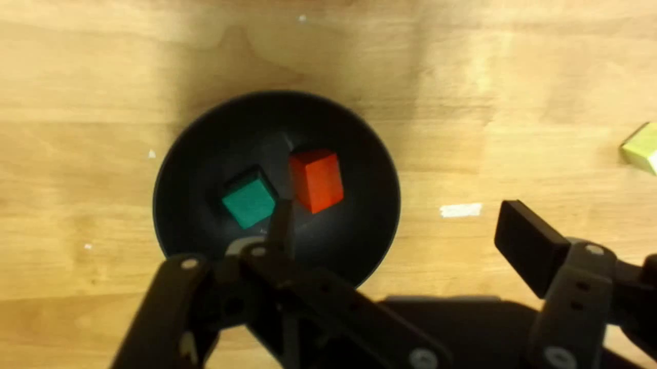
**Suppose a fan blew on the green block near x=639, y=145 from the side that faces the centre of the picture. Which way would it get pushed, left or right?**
Right

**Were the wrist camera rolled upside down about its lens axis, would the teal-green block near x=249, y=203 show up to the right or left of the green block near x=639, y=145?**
Right

